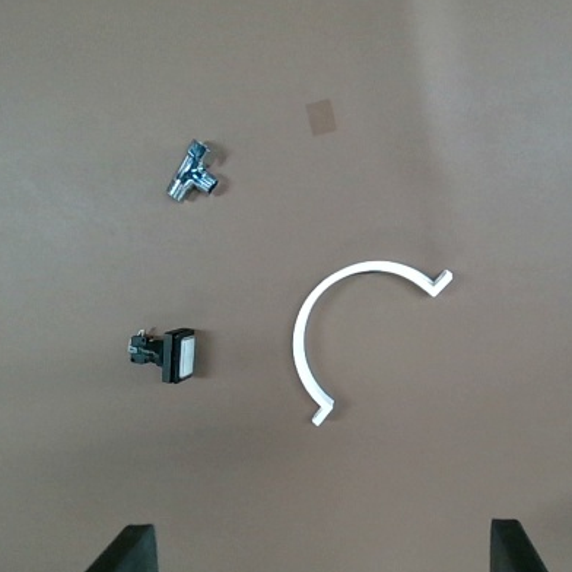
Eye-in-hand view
1. You're looking through the wrist camera. How would you move to aim straight at the white curved strip at pixel (375, 266)?
Right 2.3 cm, up 8.0 cm.
2. In the approach direction, what's the distance between the fingertips and the white curved strip at pixel (375, 266)?
~39.2 cm.
